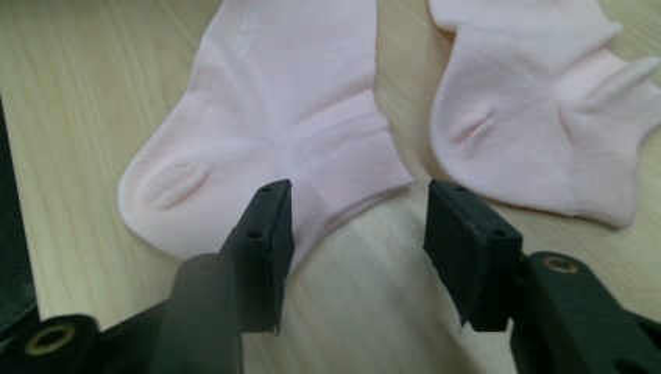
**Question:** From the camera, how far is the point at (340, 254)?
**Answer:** 4.4 in

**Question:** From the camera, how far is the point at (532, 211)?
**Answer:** 4.7 in

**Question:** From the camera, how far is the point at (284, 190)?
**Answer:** 3.6 in

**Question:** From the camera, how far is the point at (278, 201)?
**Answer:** 3.3 in

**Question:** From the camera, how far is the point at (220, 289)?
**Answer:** 2.4 in

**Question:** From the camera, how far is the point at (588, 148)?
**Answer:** 5.0 in

